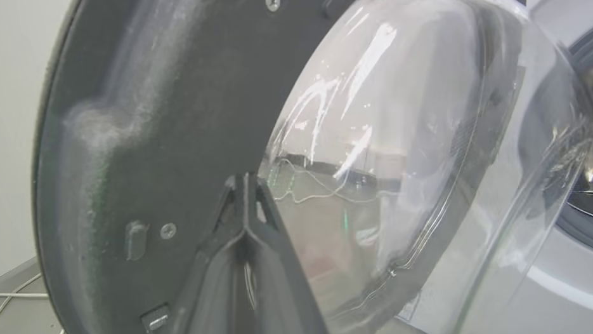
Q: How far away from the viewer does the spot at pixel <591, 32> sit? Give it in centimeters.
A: Depth: 38.1 centimeters.
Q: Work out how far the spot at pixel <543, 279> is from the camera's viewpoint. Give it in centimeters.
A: The depth is 50.4 centimeters.
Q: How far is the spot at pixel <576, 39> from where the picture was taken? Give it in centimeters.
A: 38.9 centimeters or so.
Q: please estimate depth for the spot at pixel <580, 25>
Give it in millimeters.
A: The depth is 383 millimeters.
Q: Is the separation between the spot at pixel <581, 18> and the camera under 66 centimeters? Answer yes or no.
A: Yes
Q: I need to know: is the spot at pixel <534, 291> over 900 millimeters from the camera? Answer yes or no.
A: No
